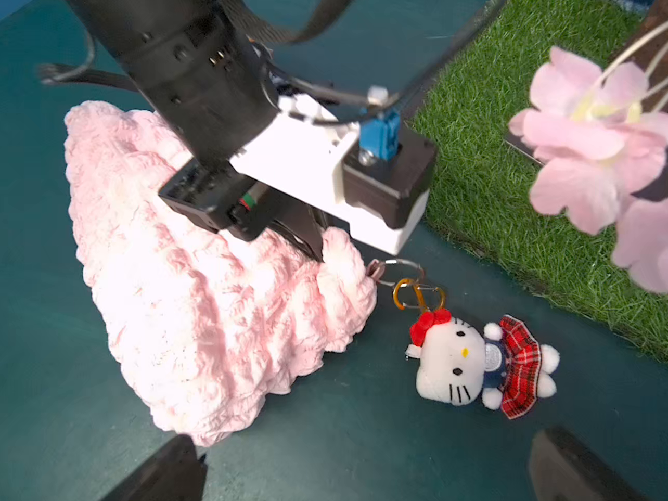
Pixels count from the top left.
**Question:** Is the fingertip distance to the pale-pink puffy bag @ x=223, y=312 shorter than 9 centimetres?
(a) No
(b) Yes
**Answer:** a

